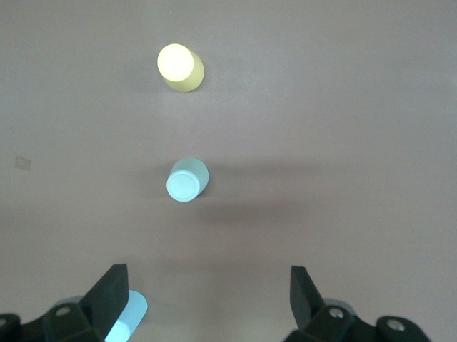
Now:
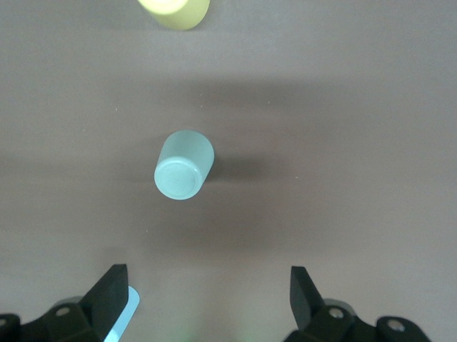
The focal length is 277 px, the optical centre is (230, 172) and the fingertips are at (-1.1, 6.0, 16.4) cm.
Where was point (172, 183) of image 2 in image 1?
[178, 188]
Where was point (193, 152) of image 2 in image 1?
[194, 168]
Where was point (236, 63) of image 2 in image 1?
[222, 111]
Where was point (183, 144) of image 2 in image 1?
[187, 163]
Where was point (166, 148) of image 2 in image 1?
[175, 167]
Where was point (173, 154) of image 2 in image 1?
[180, 169]
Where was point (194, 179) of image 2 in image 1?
[194, 186]
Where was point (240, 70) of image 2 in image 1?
[225, 116]
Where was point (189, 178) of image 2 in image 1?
[191, 184]
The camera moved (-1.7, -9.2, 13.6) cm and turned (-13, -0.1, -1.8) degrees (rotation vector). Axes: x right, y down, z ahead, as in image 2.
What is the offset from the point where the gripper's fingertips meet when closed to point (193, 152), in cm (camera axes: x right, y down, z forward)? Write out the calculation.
Match in image 1: (194, 168)
Lens distortion: small
With the camera's turn undone = (194, 168) rotated by (13, 0.1, 1.8) degrees = (195, 103)
Shift in y = 103 - 152 = -49 px
Pixels from centre = 103 - 172 = -69 px
Depth = (focal length * move down - pixels from centre * move ahead) / shift = (277 * (-9.2) - (-69) * 13.6) / (-49) = (-2548.4 - (-938.4)) / (-49) = -1610 / (-49) = 32.9 cm
Right of the camera = (x - centre x) * depth / focal length = (193 - 230) * 32.9 / 277 = -4.4 cm
Down from the camera = (y - centre y) * depth / focal length = (152 - 172) * 32.9 / 277 = -2.4 cm
Offset = (right, down, depth) - fingertips = (-4.4, -2.4, 32.9) - (-1.1, 6.0, 16.4) = (-3.3, -8.4, 16.5) cm
Would the fingertips close on that exact spot? no
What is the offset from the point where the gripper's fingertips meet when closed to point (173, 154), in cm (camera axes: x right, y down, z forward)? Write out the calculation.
Match in image 1: (180, 169)
Lens distortion: small
With the camera's turn undone = (180, 169) rotated by (13, 0.1, 1.8) degrees = (180, 103)
Shift in y = 103 - 154 = -51 px
Pixels from centre = 103 - 172 = -69 px
Depth = (focal length * move down - pixels from centre * move ahead) / shift = (277 * (-9.2) - (-69) * 13.6) / (-51) = (-2548.4 - (-938.4)) / (-51) = -1610 / (-51) = 31.6 cm
Right of the camera = (x - centre x) * depth / focal length = (173 - 230) * 31.6 / 277 = -6.5 cm
Down from the camera = (y - centre y) * depth / focal length = (154 - 172) * 31.6 / 277 = -2.1 cm
Offset = (right, down, depth) - fingertips = (-6.5, -2.1, 31.6) - (-1.1, 6.0, 16.4) = (-5.4, -8.1, 15.2) cm
Would the fingertips close on that exact spot? no
